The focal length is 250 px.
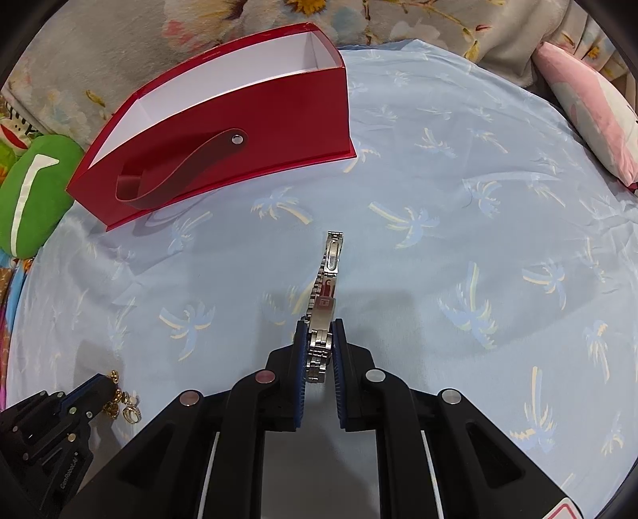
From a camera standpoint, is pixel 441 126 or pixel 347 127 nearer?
pixel 347 127

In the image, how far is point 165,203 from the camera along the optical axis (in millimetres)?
228

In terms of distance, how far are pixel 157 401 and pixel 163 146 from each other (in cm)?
20.2

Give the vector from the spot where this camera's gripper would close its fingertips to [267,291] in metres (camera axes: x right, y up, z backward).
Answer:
(-0.035, 0.022, -0.025)

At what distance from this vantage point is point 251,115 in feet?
0.53

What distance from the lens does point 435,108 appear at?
259 mm

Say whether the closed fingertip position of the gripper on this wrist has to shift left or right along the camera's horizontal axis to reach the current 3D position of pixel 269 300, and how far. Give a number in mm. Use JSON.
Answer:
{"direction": "left", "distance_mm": 33}

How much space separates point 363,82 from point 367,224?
10.75 inches

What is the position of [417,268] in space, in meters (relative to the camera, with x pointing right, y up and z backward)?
(0.061, 0.000, -0.148)

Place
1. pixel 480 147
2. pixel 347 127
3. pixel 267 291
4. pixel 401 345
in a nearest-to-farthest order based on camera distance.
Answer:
pixel 401 345 → pixel 267 291 → pixel 347 127 → pixel 480 147

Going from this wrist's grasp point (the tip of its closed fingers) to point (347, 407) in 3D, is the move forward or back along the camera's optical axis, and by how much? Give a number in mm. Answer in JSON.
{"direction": "back", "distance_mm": 61}

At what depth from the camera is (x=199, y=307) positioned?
0.15 m

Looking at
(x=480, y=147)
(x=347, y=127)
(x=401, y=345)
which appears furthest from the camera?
(x=480, y=147)

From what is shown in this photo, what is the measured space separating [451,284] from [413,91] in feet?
0.99

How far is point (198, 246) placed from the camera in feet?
0.61

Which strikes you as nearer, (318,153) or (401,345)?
(401,345)

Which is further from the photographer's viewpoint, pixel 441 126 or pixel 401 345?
pixel 441 126

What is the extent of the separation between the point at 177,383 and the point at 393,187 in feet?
0.70

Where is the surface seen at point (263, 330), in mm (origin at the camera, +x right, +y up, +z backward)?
(-34, -37, -141)

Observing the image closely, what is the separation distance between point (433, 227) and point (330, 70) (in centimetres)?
13.6

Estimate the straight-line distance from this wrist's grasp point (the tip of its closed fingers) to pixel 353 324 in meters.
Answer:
0.02

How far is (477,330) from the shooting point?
0.395ft

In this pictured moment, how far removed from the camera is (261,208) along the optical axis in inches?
7.68

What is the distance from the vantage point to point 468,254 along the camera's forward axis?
14.6 centimetres

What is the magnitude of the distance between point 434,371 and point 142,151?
27.7 cm

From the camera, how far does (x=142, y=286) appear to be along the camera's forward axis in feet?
0.57

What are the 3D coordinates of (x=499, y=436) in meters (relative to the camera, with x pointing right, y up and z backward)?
(0.051, -0.048, -0.044)
